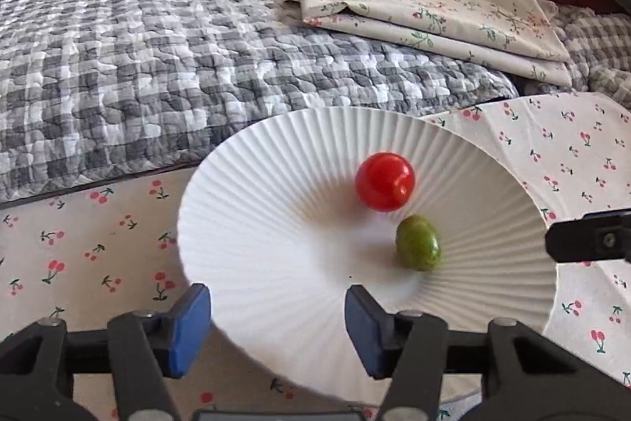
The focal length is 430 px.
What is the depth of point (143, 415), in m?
0.061
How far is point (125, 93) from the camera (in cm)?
30.9
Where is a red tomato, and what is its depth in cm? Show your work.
Pixel: (385, 180)
Endpoints: (355, 182), (414, 182)
Span in pixels = 414 - 355 = 59 px
True span ≈ 3.7 cm
Distance from the camera = focal length · true span / span in pixels = 430 · 3.7 / 59 = 27.0 cm
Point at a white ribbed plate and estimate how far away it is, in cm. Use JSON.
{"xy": [275, 230], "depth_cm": 25.4}
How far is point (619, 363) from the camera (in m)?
0.191
